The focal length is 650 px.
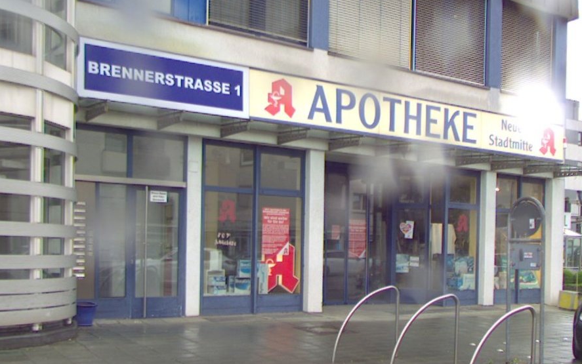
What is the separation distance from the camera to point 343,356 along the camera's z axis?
7798 millimetres

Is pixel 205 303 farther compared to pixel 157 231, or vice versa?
pixel 157 231

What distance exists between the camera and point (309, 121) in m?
12.4

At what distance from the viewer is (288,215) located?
12380 millimetres

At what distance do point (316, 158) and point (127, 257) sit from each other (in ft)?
13.4

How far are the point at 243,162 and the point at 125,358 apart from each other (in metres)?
8.03

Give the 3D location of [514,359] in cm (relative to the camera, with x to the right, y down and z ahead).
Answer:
(281, 214, 809)

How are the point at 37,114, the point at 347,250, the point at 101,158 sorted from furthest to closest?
the point at 347,250 > the point at 101,158 > the point at 37,114

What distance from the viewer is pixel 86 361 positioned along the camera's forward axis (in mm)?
6800

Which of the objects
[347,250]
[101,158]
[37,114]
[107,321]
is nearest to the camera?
[37,114]

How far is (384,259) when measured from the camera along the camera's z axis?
1542cm

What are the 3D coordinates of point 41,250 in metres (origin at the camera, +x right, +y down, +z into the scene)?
(-3.05, 0.81, 7.83)

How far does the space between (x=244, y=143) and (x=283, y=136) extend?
2.34ft

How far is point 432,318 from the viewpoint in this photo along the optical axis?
39.9 ft

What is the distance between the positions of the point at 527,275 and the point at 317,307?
684cm

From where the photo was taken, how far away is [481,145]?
48.9 feet

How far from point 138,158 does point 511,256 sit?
23.5 feet

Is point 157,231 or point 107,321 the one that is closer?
point 107,321

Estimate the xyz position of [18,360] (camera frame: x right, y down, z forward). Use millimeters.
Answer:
(-2936, 1835, 6761)

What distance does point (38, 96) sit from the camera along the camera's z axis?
26.2 feet

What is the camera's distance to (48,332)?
7789 millimetres

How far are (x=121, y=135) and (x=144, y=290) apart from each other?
9.45 ft

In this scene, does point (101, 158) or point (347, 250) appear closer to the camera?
point (101, 158)
